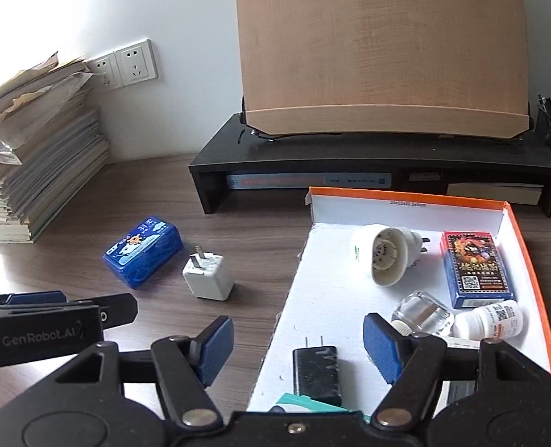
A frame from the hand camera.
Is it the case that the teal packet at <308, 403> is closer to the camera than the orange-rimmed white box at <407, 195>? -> yep
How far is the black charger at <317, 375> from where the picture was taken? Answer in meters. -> 0.221 meters
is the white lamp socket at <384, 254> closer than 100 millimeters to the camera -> nope
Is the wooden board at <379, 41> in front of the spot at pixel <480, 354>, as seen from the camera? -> nope
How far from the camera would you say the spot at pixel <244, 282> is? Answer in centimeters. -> 34.2 centimeters
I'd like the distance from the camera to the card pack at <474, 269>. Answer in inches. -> 10.7 inches
